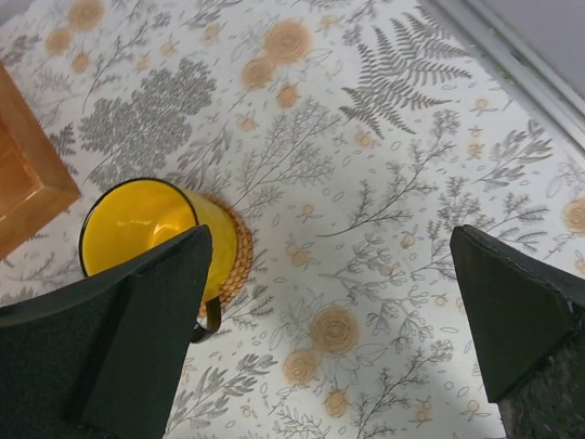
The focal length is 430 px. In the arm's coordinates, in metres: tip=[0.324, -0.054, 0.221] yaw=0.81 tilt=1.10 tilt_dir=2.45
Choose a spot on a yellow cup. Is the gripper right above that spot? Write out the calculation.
Yellow cup: at (145, 233)
Spot straight below the gripper: (368, 262)
Offset right in the image ≈ -0.183 m
Offset up in the image ≈ 0.022 m
Image right, in the arm's axes = (cos(yaw), sin(yaw)) = (cos(0.81), sin(0.81)) = (0.689, 0.724)
Image up, in the arm's axes = (-sin(yaw), cos(yaw)) = (-0.724, 0.689)
Move = offset right * image right + offset up * image up = -0.183 * (0.689, 0.724) + 0.022 * (-0.724, 0.689) = (-0.142, -0.117) m
Goal = tip + move = (0.324, -0.054) + (-0.142, -0.117) = (0.182, -0.171) m
Length of the move = sqrt((-0.142)^2 + (-0.117)^2) = 0.184 m
Lined up (within 0.02 m)? 0.184 >= 0.02, so no
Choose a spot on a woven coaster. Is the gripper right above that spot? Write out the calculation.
Woven coaster: at (243, 258)
Spot straight below the gripper: (368, 262)
Offset right in the image ≈ -0.105 m
Offset up in the image ≈ 0.003 m
Image right, in the arm's axes = (cos(yaw), sin(yaw)) = (cos(0.81), sin(0.81)) = (0.689, 0.724)
Image up, in the arm's axes = (-sin(yaw), cos(yaw)) = (-0.724, 0.689)
Move = offset right * image right + offset up * image up = -0.105 * (0.689, 0.724) + 0.003 * (-0.724, 0.689) = (-0.075, -0.074) m
Goal = tip + move = (0.324, -0.054) + (-0.075, -0.074) = (0.249, -0.128) m
Length of the move = sqrt((-0.075)^2 + (-0.074)^2) = 0.105 m
Lined up (within 0.02 m)? 0.105 >= 0.02, so no
